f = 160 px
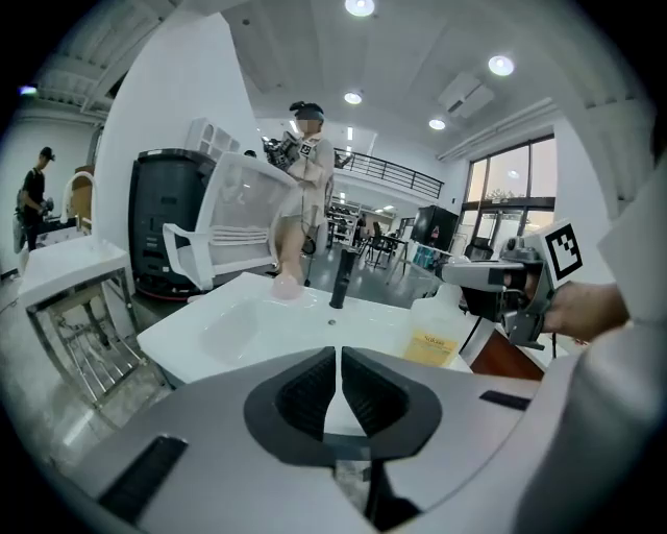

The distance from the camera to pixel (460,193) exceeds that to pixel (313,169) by 343 centimeters.
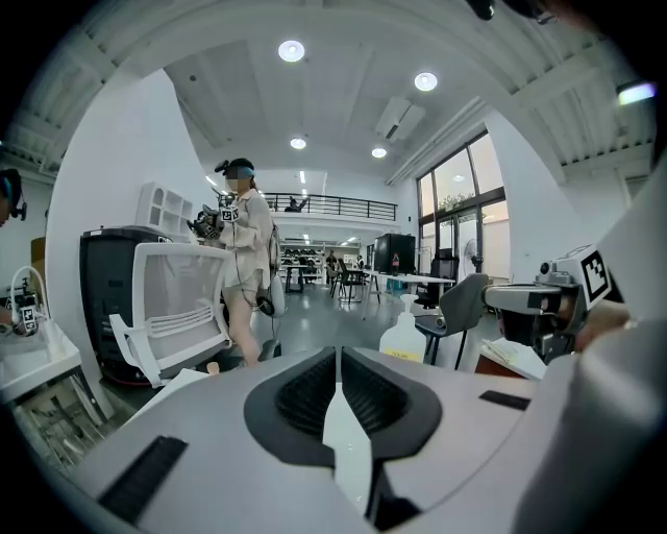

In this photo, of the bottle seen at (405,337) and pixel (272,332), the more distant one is pixel (272,332).
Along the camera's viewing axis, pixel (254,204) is 84 centimeters out.
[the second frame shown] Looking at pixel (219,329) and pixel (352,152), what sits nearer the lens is pixel (219,329).
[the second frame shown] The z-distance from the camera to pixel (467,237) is 347 centimeters.
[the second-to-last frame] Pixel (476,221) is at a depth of 379 centimeters.
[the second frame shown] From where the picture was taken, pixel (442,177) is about 415 centimeters away.
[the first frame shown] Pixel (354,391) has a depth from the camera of 9 centimeters.
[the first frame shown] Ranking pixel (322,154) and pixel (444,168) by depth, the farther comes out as pixel (444,168).
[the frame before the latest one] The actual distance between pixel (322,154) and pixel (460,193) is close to 584 centimeters.
